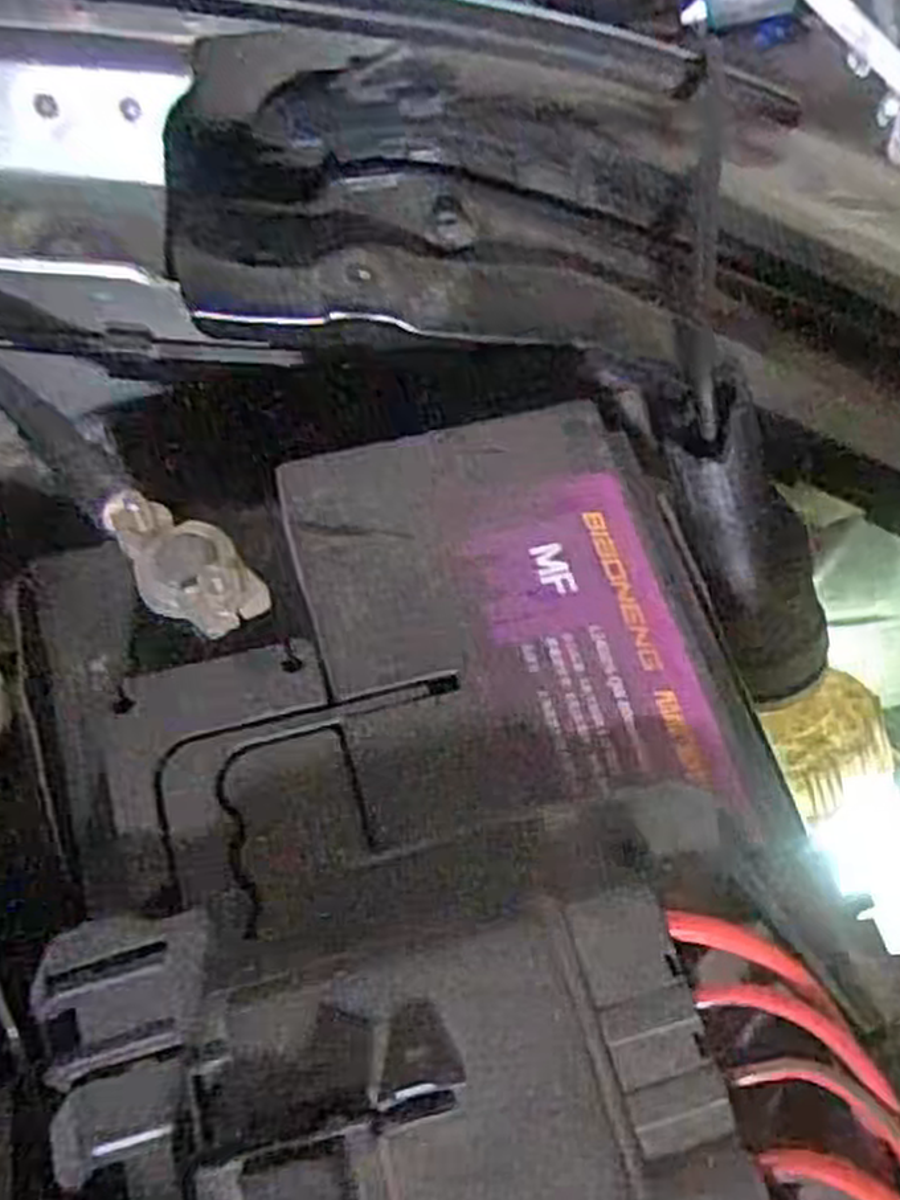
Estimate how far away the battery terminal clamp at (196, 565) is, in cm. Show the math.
Edges: (124, 489), (235, 631)
Physical size ≈ 4.5 cm
Size in the image = √((235 - 124)² + (631 - 489)²) = 180 px
Focal length ≈ 1050 px
Depth = focal length · physical size / size in the image = 1050 · 4.5 / 180 = 26.2 cm
